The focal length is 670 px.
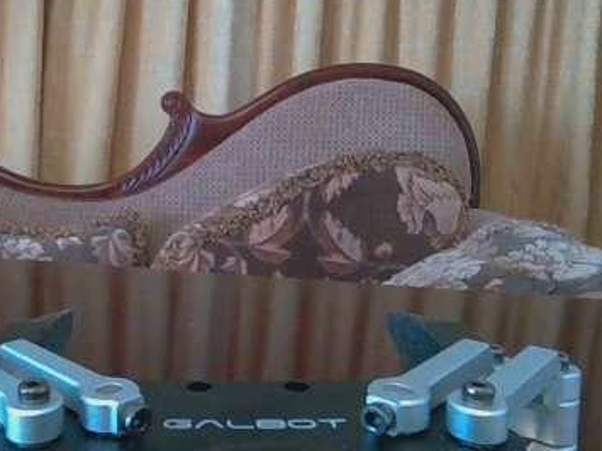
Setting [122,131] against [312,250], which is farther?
[122,131]

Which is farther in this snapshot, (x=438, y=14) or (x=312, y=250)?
(x=438, y=14)

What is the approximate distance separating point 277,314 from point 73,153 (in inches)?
74.91

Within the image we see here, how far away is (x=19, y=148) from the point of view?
2.109 meters

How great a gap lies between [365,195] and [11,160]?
1.278m

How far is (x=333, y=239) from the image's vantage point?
148.8cm

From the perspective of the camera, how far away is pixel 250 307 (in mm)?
477

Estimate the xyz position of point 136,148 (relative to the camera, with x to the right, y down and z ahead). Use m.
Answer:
(-0.561, -0.264, 2.211)

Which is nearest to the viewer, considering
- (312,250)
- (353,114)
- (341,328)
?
(341,328)

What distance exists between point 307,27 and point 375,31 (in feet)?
0.774

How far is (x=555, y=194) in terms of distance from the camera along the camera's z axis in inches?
95.72

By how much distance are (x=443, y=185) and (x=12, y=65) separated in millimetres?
1458

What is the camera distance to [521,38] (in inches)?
92.41

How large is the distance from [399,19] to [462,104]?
358 millimetres

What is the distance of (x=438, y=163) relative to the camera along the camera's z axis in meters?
1.569

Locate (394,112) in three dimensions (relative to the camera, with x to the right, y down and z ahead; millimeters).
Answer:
(233, -289, 1721)

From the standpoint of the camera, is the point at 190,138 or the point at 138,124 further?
the point at 138,124

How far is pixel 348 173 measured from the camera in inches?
59.44

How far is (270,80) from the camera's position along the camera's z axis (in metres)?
2.224

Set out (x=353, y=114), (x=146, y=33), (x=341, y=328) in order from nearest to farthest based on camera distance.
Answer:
1. (x=341, y=328)
2. (x=353, y=114)
3. (x=146, y=33)

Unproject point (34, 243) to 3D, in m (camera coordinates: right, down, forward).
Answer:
(-0.612, 0.043, 1.471)

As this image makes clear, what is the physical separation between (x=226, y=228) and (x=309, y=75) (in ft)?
1.647

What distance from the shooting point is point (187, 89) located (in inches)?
85.10
